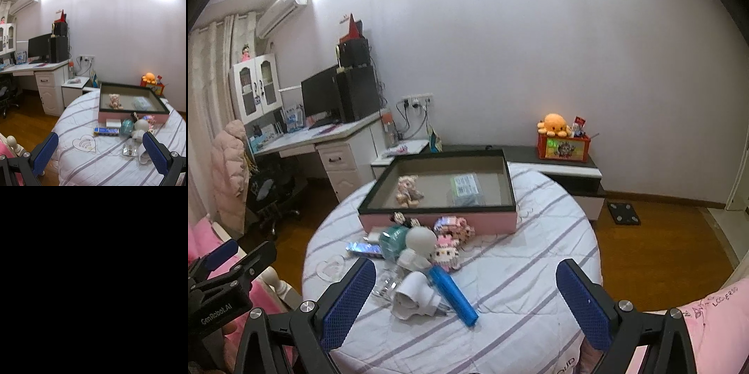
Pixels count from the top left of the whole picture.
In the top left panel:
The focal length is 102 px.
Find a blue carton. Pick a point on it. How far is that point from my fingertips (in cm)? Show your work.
Where the fingertips would meet: at (99, 130), depth ≈ 13.1 cm
Blue carton: at (106, 131), depth ≈ 30.1 cm
Ahead = object depth - fingertip depth = 30.1 - 13.1 = 17.0 cm
Right of the fingertips ≈ 2.1 cm
Down from the fingertips ≈ 5.2 cm
Straight-line distance = √(ahead² + right² + down²) = √(17.0² + 2.1² + 5.2²) = 17.9 cm
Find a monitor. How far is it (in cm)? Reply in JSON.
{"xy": [39, 47], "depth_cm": 123.0}
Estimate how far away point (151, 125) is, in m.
0.316
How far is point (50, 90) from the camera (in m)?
1.172
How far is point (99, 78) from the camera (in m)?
1.541
